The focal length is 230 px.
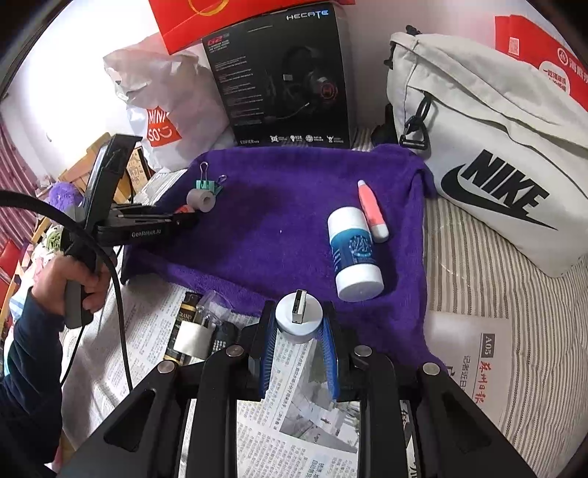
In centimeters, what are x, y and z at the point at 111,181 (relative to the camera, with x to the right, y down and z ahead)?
(-16.9, -6.2, 14.4)

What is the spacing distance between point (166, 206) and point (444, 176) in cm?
35.9

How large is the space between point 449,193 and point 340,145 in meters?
0.185

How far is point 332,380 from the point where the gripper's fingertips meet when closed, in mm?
63

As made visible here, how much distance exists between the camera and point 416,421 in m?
0.049

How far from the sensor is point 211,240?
25.0cm

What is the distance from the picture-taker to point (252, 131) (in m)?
0.348

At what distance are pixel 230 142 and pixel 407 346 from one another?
42.4 cm

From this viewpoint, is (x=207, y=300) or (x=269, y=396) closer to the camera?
(x=269, y=396)

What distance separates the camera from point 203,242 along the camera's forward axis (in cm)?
25.1

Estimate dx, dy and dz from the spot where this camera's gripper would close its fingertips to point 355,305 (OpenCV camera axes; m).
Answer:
(0.044, 0.008, 0.044)

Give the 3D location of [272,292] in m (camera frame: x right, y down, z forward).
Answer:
(-0.023, 0.037, 0.197)

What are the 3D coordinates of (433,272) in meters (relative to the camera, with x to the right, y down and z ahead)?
(0.124, 0.021, 0.182)

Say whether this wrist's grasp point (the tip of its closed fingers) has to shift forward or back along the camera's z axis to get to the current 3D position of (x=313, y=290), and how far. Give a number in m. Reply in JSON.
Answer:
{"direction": "forward", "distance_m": 0.061}

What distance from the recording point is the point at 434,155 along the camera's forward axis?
192 millimetres

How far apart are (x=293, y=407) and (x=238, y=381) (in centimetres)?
10.6

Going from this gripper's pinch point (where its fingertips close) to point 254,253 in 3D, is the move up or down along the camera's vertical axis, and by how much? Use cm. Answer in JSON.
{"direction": "up", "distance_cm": 3.3}

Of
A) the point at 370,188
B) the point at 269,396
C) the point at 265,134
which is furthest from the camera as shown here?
the point at 265,134

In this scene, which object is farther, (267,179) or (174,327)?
(267,179)

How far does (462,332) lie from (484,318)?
0.028m

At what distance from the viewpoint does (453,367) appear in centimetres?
12.5

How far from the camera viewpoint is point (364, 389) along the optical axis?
0.195 ft

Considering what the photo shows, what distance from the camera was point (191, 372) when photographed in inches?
2.59

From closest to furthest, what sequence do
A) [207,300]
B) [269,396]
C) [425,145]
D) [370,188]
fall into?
[269,396] → [207,300] → [425,145] → [370,188]

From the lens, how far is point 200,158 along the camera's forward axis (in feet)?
1.077

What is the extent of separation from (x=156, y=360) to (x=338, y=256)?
8.02 inches

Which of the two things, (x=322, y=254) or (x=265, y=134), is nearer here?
(x=322, y=254)
